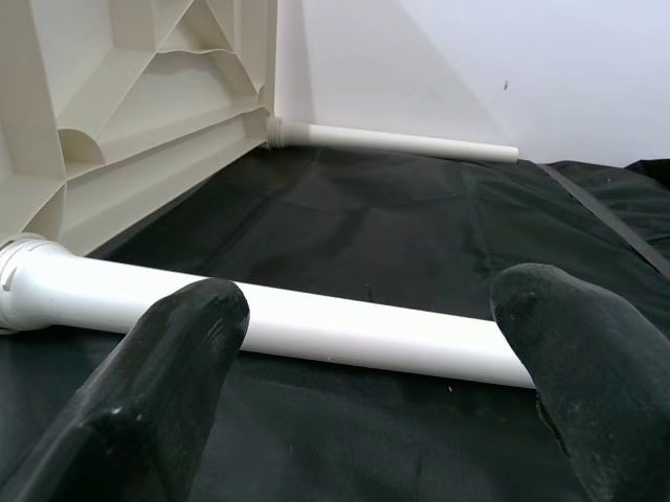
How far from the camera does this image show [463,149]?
0.69 metres

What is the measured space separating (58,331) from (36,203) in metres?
0.08

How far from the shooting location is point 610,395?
0.06 metres

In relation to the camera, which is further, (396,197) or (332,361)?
(396,197)

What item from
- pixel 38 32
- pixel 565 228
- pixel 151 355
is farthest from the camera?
pixel 565 228

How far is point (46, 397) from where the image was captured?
0.580 feet

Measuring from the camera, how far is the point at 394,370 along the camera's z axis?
0.658ft

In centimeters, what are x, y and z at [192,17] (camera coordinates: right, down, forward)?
(-13.6, -22.0, 40.6)

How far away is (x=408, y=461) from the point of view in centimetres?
15.9

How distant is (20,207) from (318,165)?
14.76 inches

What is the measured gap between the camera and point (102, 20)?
317 mm

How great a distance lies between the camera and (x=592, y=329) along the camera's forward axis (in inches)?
2.71

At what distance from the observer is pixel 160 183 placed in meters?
0.43

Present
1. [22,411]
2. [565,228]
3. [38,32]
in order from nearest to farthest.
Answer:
[22,411] → [38,32] → [565,228]

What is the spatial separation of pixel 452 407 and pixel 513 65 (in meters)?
0.63

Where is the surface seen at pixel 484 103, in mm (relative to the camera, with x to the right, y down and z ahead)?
(244, -232, 683)

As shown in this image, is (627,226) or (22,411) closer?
(22,411)

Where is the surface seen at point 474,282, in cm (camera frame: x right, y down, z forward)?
(9.5, 2.5, 28.6)

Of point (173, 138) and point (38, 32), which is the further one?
point (173, 138)

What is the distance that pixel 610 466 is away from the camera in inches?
2.50

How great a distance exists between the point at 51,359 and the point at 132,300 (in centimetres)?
4.3

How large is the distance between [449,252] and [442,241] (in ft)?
0.07
